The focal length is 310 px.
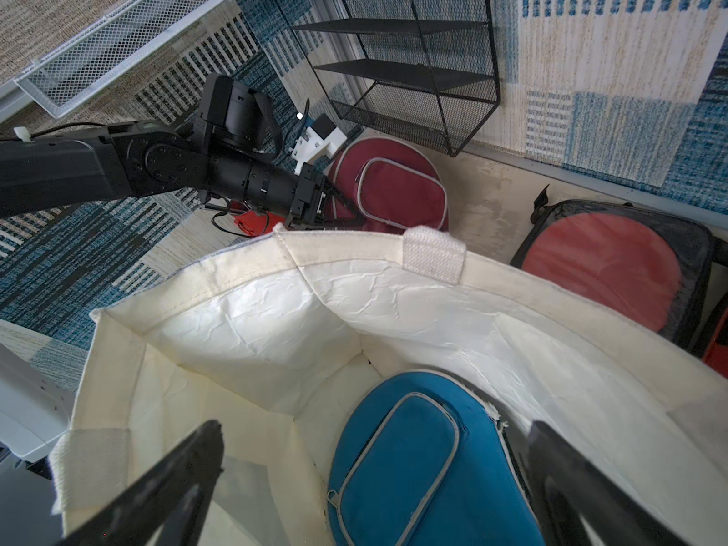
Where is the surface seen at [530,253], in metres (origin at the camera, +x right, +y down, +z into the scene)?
(0.225, -0.025, 0.406)

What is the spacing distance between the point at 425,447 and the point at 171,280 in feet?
0.913

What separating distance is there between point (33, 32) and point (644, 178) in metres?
0.892

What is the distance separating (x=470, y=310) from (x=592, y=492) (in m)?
0.148

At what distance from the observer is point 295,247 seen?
0.737ft

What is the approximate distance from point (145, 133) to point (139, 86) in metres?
0.349

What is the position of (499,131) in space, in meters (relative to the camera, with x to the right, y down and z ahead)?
(0.248, -0.241, 0.549)

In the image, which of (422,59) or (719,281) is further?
(422,59)

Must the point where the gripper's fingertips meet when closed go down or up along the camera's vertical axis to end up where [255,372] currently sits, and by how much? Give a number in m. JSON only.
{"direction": "down", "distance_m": 0.045}

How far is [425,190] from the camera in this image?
0.466 m

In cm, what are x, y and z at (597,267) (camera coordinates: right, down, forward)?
(28.2, -0.7, 36.0)

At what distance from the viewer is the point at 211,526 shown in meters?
0.238

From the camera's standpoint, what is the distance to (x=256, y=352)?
0.298 m

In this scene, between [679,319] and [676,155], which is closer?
[679,319]

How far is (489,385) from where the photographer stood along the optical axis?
11.22 inches

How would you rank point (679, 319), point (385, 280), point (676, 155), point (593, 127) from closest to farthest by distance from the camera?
point (385, 280) → point (679, 319) → point (676, 155) → point (593, 127)

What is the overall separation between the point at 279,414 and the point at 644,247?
0.465 m

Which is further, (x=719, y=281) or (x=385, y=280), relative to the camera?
(x=719, y=281)

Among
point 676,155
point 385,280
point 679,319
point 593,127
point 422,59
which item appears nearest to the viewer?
point 385,280

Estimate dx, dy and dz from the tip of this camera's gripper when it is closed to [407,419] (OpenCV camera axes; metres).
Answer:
(0.045, 0.100, 0.241)

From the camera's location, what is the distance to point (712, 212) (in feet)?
1.214

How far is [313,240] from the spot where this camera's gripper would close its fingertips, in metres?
0.149

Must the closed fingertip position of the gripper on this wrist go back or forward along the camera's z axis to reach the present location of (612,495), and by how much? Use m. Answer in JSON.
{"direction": "back", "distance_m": 0.030}

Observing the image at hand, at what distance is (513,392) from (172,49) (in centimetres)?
72.1

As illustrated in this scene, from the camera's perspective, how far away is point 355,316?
27.8 centimetres

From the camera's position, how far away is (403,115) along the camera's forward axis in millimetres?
692

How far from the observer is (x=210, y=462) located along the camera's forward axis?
88 mm
